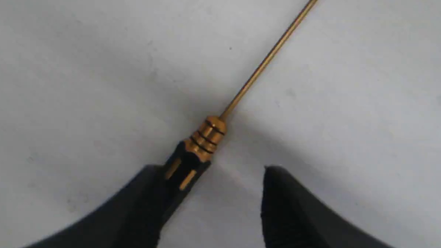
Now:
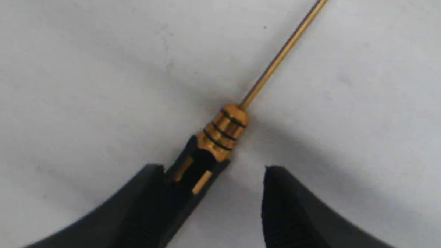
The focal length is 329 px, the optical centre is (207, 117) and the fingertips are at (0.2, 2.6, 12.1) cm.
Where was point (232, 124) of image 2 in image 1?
[214, 132]
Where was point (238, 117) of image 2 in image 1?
[218, 126]
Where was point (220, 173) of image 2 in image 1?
[203, 171]
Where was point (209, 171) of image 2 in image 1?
[194, 170]
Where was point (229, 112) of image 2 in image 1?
[211, 122]
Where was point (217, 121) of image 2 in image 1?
[202, 130]
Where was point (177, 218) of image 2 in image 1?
[166, 210]
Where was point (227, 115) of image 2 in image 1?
[210, 124]
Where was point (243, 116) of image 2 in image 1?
[223, 125]
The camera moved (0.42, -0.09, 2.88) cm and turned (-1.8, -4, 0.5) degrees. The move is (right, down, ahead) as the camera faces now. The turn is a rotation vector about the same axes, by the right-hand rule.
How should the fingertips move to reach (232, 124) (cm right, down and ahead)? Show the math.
Same point in image 1: (214, 132)
Lens distortion: small
Corrected for the turn = (214, 132) rotated by (1.8, 4, -0.5) degrees = (237, 122)
Shift in x = 237 − 232 = 5 px, too small to triangulate
Depth ≈ 12.9 cm
Right of the camera = (x − centre x) × depth / focal length = (232 − 207) × 12.9 / 329 = 1.0 cm
Down from the camera = (y − centre y) × depth / focal length = (124 − 117) × 12.9 / 329 = 0.3 cm
From the fingertips = (right, down, depth) − fingertips = (1.0, 0.3, 12.9) − (0.2, 2.6, 12.1) = (0.8, -2.3, 0.8) cm
Between the fingers? no
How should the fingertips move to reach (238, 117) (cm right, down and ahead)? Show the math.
Same point in image 1: (218, 126)
Lens distortion: small
Corrected for the turn = (218, 126) rotated by (1.8, 4, -0.5) degrees = (241, 115)
Shift in x = 241 − 238 = 3 px, too small to triangulate
Depth ≈ 12.8 cm
Right of the camera = (x − centre x) × depth / focal length = (238 − 207) × 12.8 / 329 = 1.2 cm
Down from the camera = (y − centre y) × depth / focal length = (117 − 117) × 12.8 / 329 = 0.0 cm
From the fingertips = (right, down, depth) − fingertips = (1.2, 0.0, 12.8) − (0.2, 2.6, 12.1) = (1.0, -2.6, 0.7) cm
Between the fingers? no
